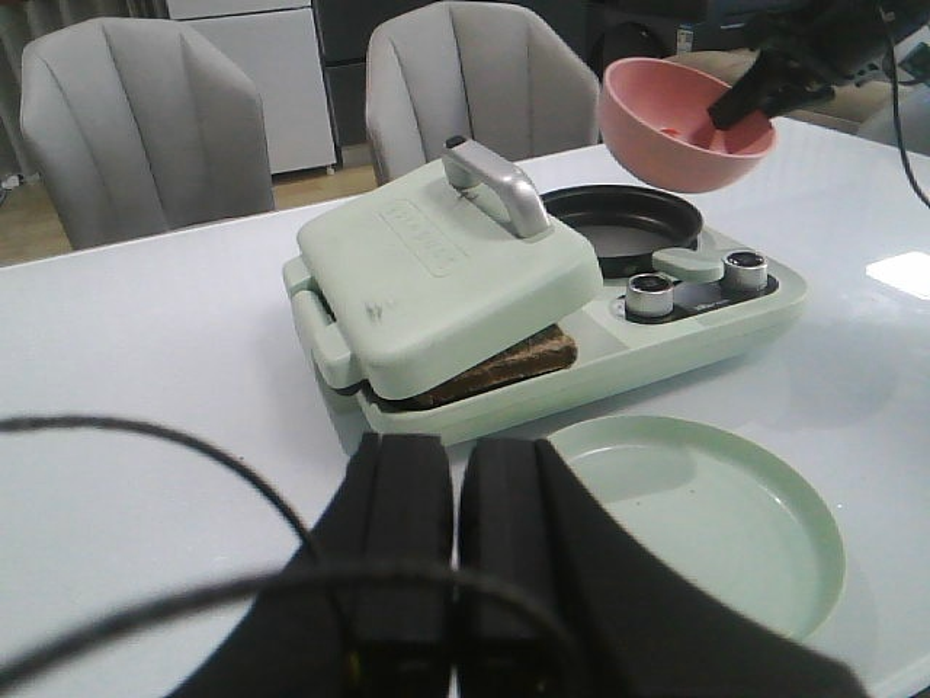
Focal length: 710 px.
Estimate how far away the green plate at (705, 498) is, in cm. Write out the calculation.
Actual span ≈ 16.5 cm
Edges: (601, 419), (837, 596)
Span in pixels = √((837 - 601)² + (596 - 419)²) = 295 px
Distance = focal length · actual span / span in pixels = 710 · 16.5 / 295 = 39.7 cm
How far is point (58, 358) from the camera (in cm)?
63.2
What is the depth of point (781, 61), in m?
0.50
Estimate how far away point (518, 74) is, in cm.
143.2
